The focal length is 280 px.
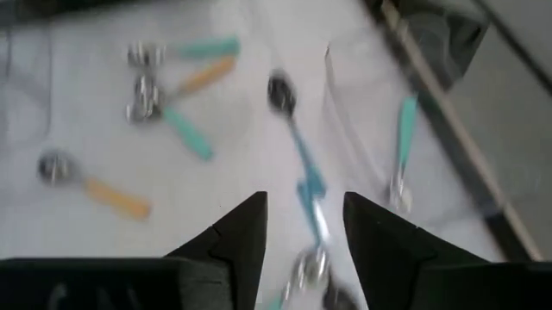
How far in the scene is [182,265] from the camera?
3.7 centimetres

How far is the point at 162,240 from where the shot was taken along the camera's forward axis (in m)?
0.38

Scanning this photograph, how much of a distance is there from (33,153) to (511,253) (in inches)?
27.54

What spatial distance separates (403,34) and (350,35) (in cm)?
8.9

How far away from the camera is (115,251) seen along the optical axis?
14.63 inches

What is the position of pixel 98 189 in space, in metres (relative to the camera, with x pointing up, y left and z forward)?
(-0.048, 0.262, 0.402)

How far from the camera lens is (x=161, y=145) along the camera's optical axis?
42.7 cm

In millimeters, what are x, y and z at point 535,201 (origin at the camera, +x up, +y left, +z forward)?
(-63, -354, 384)

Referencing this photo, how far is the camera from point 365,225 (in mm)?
83

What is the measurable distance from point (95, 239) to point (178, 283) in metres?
0.43

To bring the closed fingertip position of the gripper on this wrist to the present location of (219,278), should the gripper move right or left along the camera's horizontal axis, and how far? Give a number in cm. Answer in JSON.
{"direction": "left", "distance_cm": 2.2}

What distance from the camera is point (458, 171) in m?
0.41

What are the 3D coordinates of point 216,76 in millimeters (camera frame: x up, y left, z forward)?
(136, 107, 471)

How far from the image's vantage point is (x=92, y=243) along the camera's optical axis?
0.38 metres

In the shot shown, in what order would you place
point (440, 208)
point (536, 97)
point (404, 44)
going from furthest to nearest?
point (536, 97) > point (404, 44) > point (440, 208)

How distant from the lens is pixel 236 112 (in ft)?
1.47

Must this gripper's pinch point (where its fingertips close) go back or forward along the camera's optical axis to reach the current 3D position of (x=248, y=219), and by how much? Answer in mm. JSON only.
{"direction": "back", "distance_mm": 30}

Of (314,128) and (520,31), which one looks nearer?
(314,128)

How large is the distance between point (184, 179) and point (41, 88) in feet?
1.00

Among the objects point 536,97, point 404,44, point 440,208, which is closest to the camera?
point 440,208

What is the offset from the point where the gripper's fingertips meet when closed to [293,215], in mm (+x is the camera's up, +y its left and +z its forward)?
(-64, -9, 280)

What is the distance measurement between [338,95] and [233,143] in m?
0.19

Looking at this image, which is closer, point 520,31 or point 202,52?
point 202,52

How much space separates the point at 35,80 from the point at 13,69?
51 millimetres

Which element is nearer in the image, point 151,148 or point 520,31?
point 151,148

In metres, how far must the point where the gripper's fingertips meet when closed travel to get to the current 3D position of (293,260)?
0.29

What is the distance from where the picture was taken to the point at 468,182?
0.40 metres
